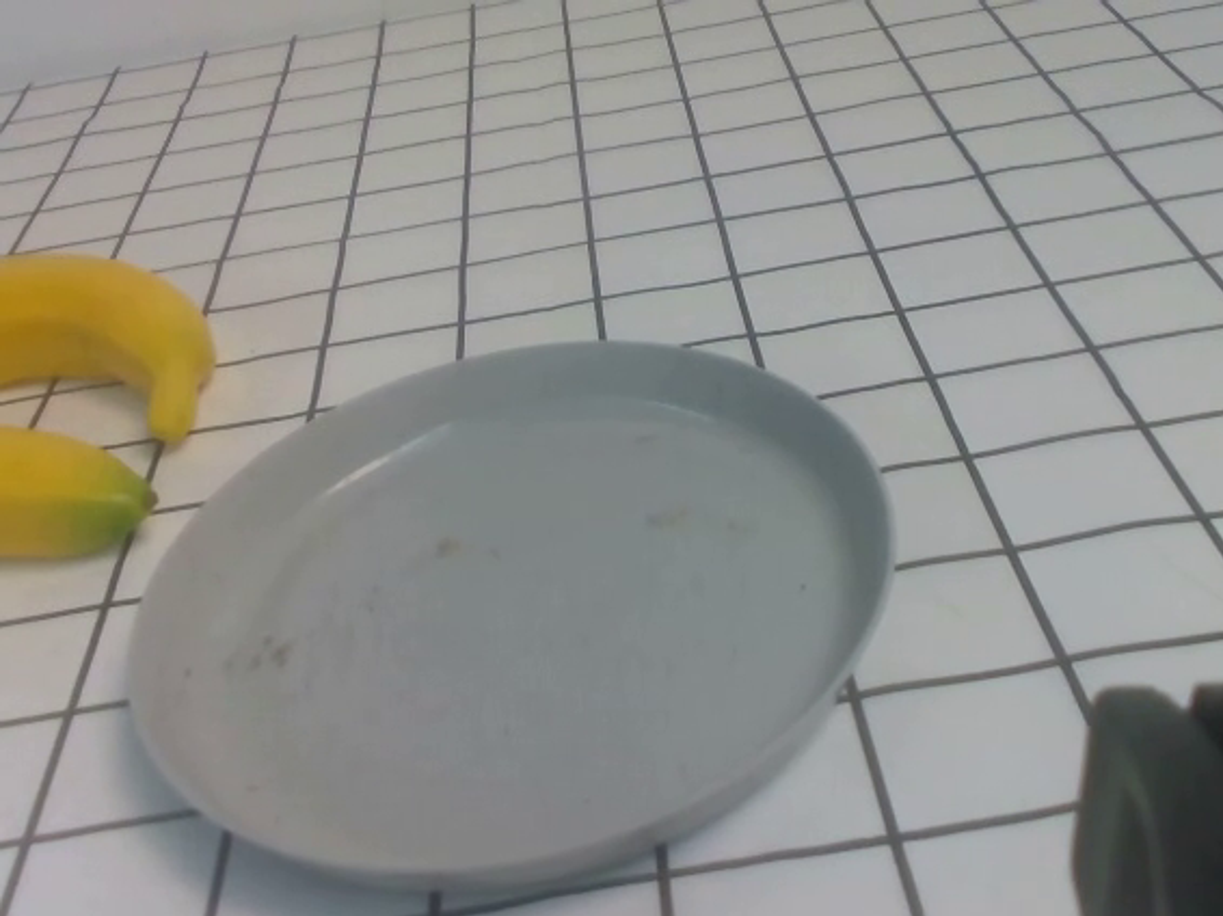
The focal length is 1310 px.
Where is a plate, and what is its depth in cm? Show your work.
Location: (515, 616)
Endpoints: (143, 738), (884, 501)
Span in pixels = √((884 - 143)² + (738 - 501)²) = 778 px
Actual span ≈ 18.6 cm
Depth = focal length · actual span / span in pixels = 1310 · 18.6 / 778 = 31.3 cm
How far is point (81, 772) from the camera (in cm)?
32.1
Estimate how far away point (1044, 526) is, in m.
0.337
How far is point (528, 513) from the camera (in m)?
0.369
